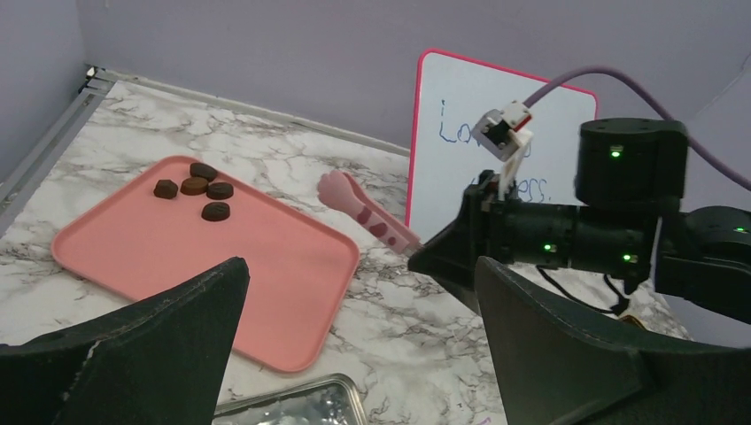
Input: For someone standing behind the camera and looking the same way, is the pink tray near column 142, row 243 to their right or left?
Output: left
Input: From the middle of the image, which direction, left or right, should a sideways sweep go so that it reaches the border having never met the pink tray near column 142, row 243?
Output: right
